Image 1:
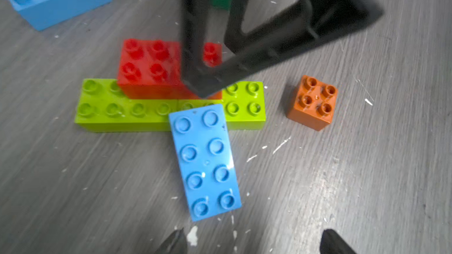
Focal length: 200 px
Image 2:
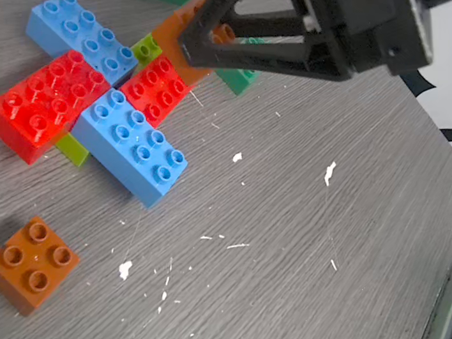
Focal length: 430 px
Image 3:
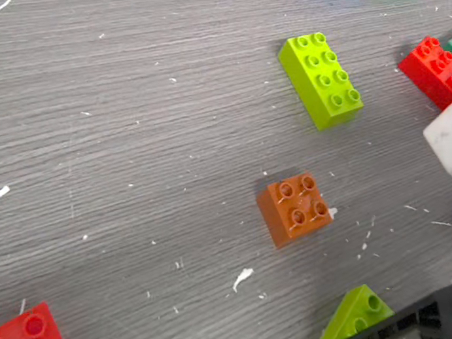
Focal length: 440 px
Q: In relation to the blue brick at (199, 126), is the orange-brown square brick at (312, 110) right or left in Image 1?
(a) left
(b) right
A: (b)
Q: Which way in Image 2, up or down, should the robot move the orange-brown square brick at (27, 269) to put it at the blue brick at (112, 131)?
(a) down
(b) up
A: (b)
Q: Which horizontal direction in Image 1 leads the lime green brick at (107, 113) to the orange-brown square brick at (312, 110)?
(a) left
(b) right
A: (b)
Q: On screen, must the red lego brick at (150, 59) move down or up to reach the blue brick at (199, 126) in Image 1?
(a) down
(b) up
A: (a)
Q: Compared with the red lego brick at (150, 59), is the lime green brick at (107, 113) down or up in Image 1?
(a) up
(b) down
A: (b)
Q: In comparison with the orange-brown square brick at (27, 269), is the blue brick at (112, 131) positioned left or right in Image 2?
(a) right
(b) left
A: (a)
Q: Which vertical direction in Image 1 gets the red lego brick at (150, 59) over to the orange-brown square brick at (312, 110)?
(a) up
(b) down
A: (b)
